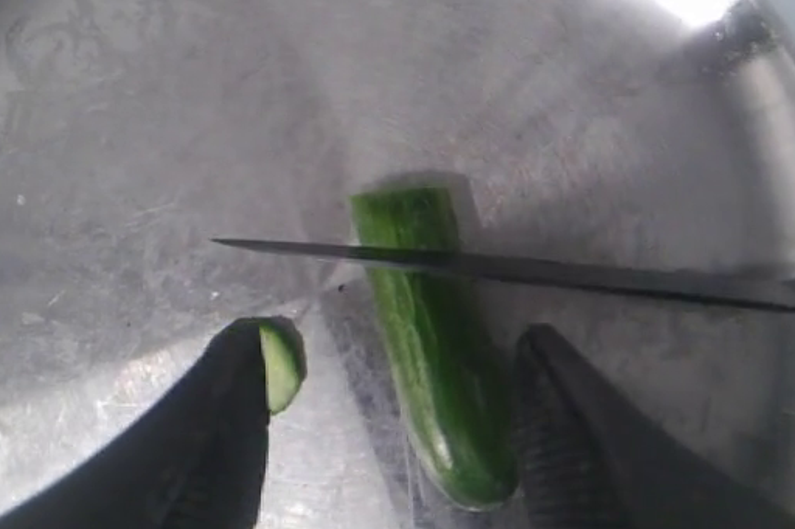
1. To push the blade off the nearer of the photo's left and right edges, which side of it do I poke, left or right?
Left
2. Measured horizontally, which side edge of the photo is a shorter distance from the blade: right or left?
Right
